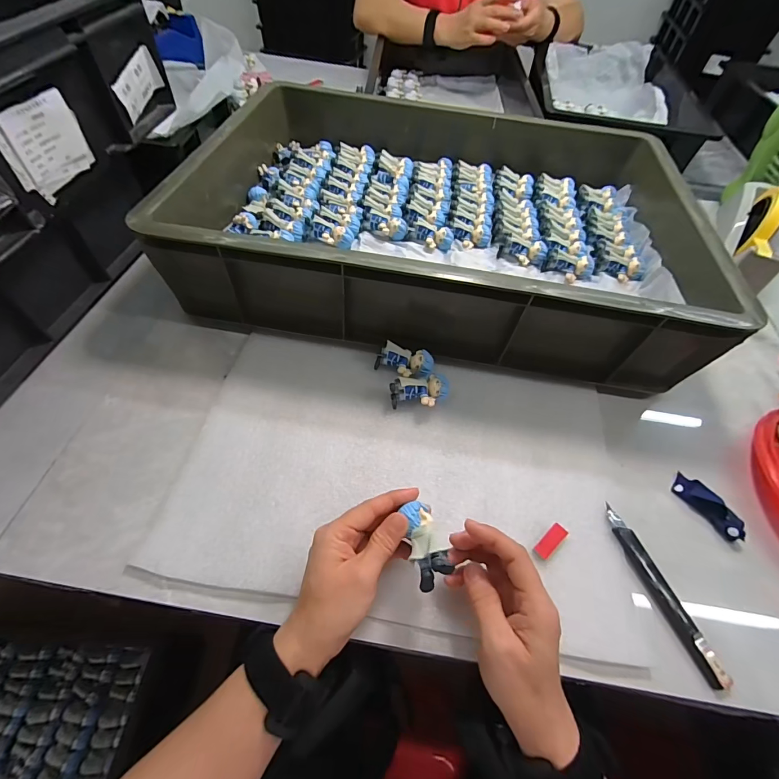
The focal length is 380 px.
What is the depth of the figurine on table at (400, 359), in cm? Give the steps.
Opposite edges: (378, 354), (433, 368)
Actual size ≈ 6.4 cm
Size in pixels = √((433 - 378)² + (368 - 354)²) = 57 px
Depth = focal length × actual size / size in pixels = 380 × 6.4 / 57 = 42.7 cm
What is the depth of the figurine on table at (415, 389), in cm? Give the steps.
Opposite edges: (389, 393), (448, 388)
Actual size ≈ 6.1 cm
Size in pixels = √((448 - 389)² + (393 - 388)²) = 59 px
Depth = focal length × actual size / size in pixels = 380 × 6.1 / 59 = 39.3 cm
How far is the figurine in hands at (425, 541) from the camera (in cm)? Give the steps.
Opposite edges: (402, 505), (434, 589)
Actual size ≈ 6.5 cm
Size in pixels = √((434 - 402)² + (589 - 505)²) = 90 px
Depth = focal length × actual size / size in pixels = 380 × 6.5 / 90 = 27.4 cm
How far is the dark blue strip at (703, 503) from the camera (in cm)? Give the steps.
Opposite edges: (675, 476), (744, 538)
Actual size ≈ 8.9 cm
Size in pixels = √((744 - 675)² + (538 - 476)²) = 93 px
Depth = focal length × actual size / size in pixels = 380 × 8.9 / 93 = 36.4 cm
